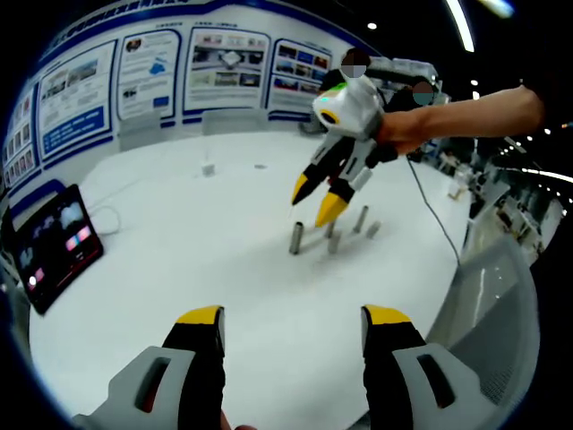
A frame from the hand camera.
Q: Report the depth value at the spot at column 445, row 287. Give it in meters. Digits only.
A: 0.259
Q: Report the depth value at the spot at column 318, row 218. Give it in meters. Digits only.
A: 0.240
Q: Report the depth value at the spot at column 440, row 165. Give it in meters. Digits only.
A: 3.820
Q: Report the depth value at the spot at column 263, row 123. Give it in meters. Digits only.
A: 1.100
Q: Report the depth value at the spot at column 239, row 88. Give it in meters. Digits only.
A: 1.742
Q: Report the depth value at the spot at column 357, row 264. Give it in meters. Digits only.
A: 0.294
Q: Report the point-to-point distance between the spot at column 445, row 287 and the spot at column 357, row 264. Give it in meters. Digits only.
A: 0.200
Q: Taking 2.2m as the threshold, is the spot at column 263, row 120 beyond it from the camera? (yes/no)
A: no
